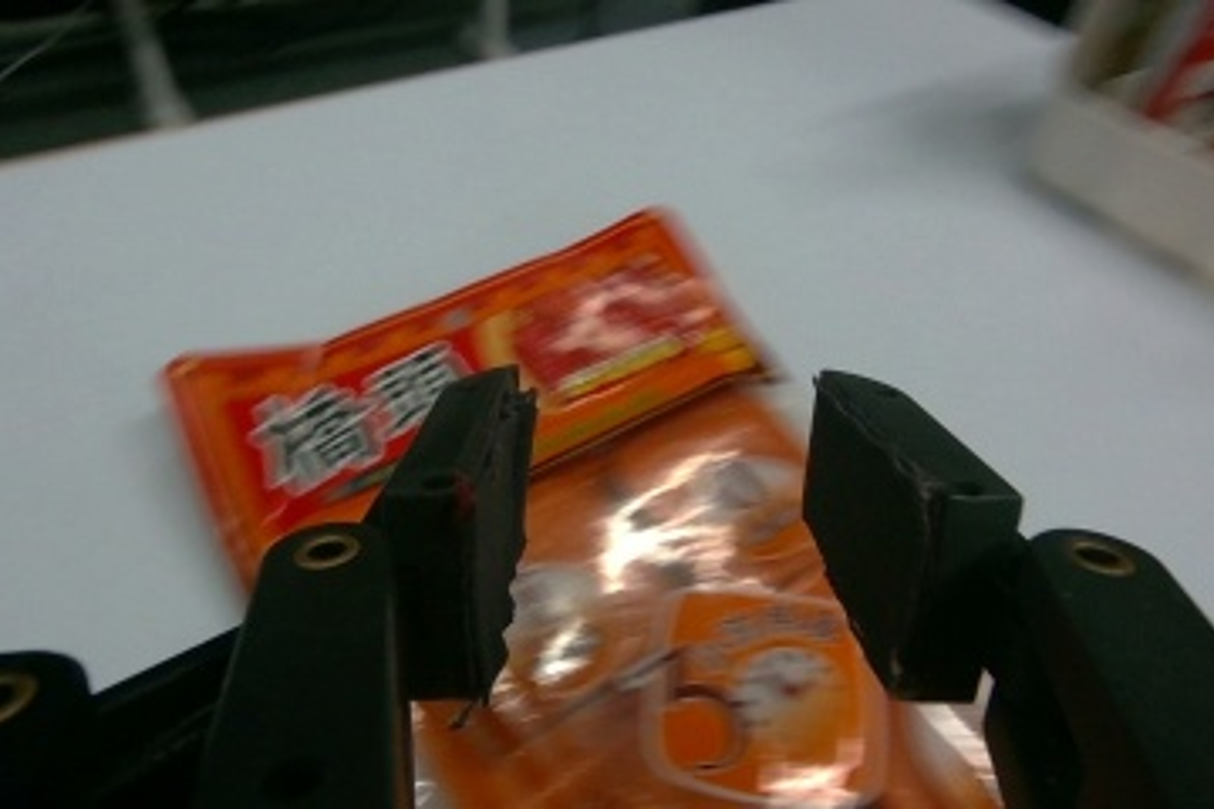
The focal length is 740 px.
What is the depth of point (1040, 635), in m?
0.065
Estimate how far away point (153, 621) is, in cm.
18.8
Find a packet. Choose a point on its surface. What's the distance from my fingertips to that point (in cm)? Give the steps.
Where the fingertips would meet: at (663, 453), depth ≈ 11.4 cm
Packet: at (608, 315), depth ≈ 26.5 cm
Ahead = object depth - fingertip depth = 26.5 - 11.4 = 15.1 cm
Right of the fingertips ≈ -0.7 cm
Down from the fingertips ≈ -4.0 cm
Distance = sqrt(ahead^2 + right^2 + down^2) = sqrt(15.1^2 + (-0.7)^2 + (-4.0)^2) = 15.6 cm
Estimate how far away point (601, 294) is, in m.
0.269
